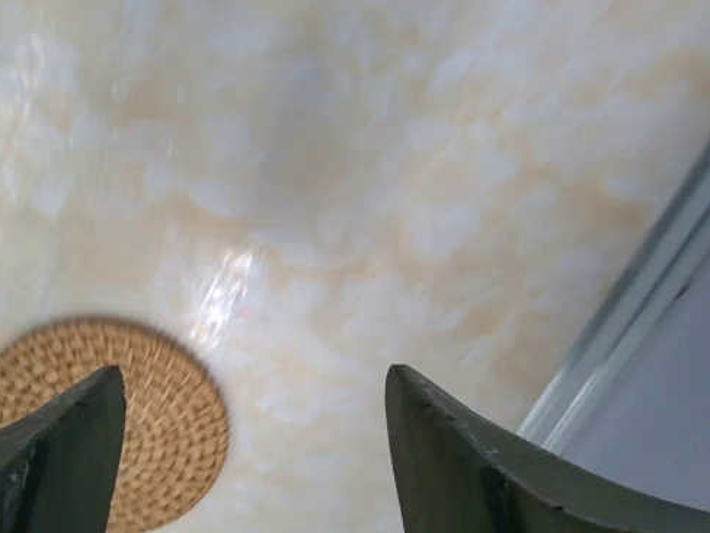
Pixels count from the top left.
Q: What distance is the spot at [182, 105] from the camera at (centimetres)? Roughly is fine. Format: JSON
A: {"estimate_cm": 20}
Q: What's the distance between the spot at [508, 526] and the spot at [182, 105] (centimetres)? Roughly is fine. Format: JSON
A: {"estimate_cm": 17}
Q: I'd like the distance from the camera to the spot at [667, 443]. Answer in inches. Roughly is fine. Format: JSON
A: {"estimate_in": 11}
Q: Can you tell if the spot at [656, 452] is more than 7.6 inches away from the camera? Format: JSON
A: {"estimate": true}
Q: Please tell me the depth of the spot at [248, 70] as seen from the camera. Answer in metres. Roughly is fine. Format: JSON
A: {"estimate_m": 0.21}
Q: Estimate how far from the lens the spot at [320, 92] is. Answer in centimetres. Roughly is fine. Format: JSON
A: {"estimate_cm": 21}
